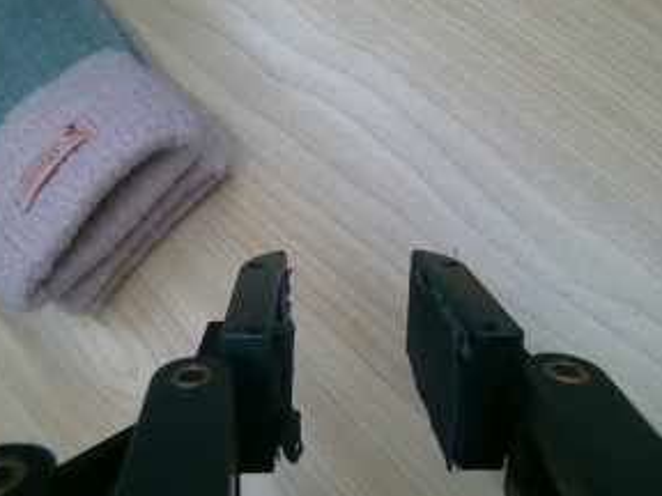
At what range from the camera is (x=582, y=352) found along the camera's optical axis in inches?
6.37

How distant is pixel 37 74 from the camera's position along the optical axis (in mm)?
179

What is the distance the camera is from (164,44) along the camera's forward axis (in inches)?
7.70

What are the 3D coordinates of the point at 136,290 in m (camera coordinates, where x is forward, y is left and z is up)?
(0.171, 0.068, -0.015)

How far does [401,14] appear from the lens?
0.641 feet

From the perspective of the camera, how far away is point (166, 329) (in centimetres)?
16.7

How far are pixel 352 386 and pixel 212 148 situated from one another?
91 millimetres

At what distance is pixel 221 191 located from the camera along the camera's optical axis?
17.9cm

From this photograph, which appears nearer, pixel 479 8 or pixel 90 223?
pixel 90 223

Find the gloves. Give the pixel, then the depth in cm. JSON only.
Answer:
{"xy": [17, 129], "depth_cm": 15.2}

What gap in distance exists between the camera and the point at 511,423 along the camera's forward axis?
0.08 m

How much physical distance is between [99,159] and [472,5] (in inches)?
5.85

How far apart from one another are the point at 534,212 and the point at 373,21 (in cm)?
9.4

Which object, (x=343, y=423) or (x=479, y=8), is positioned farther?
(x=479, y=8)

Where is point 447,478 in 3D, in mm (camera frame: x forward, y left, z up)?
(153, -35, -71)

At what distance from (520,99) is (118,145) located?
0.14m

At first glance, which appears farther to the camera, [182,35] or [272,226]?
[182,35]

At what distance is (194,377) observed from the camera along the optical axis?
2.76 inches
